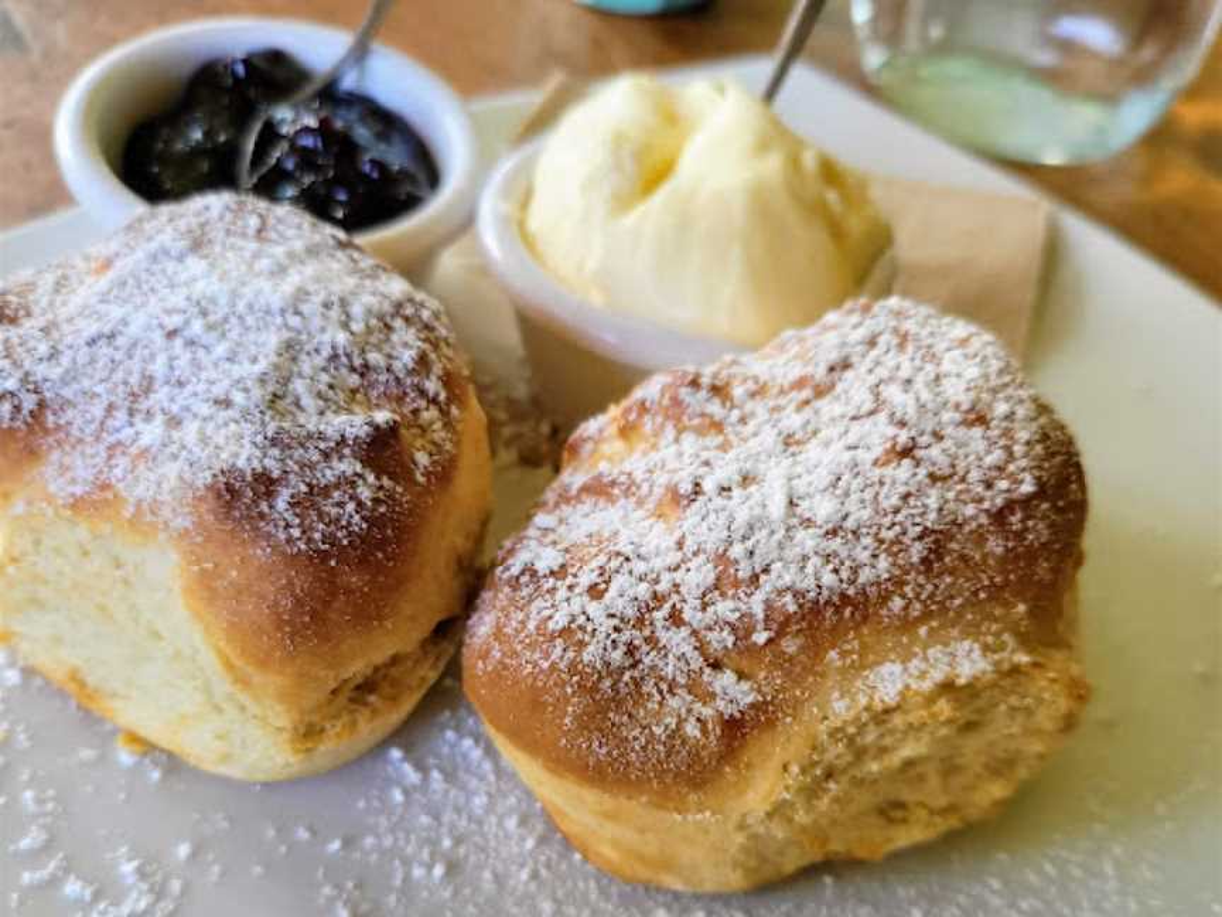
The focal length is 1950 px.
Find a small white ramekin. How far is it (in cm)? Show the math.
Pixel: (310, 43)
Edges: (68, 94), (475, 149)
Size in pixels = sqrt((475 - 68)**2 + (149 - 94)**2) = 411 px
True size ~ 6.8 cm
Depth = focal length * true size / size in pixels = 1950 * 6.8 / 411 = 32.3 cm
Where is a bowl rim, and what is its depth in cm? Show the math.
Pixel: (120, 198)
Edges: (61, 105), (477, 156)
Size in pixels = sqrt((477 - 61)**2 + (156 - 105)**2) = 419 px
True size ~ 6.7 cm
Depth = focal length * true size / size in pixels = 1950 * 6.7 / 419 = 31.2 cm
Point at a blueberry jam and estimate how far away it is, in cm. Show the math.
Pixel: (287, 150)
Edges: (140, 125), (434, 167)
Size in pixels = sqrt((434 - 140)**2 + (167 - 125)**2) = 297 px
True size ~ 4.8 cm
Depth = focal length * true size / size in pixels = 1950 * 4.8 / 297 = 31.5 cm
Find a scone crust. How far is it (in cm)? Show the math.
Pixel: (799, 634)
Edges: (477, 706), (1054, 413)
Size in pixels = sqrt((1054 - 477)**2 + (706 - 413)**2) = 647 px
True size ~ 8.2 cm
Depth = focal length * true size / size in pixels = 1950 * 8.2 / 647 = 24.7 cm
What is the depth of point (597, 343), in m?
0.296
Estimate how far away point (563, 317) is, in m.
0.297
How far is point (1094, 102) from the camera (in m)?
0.400
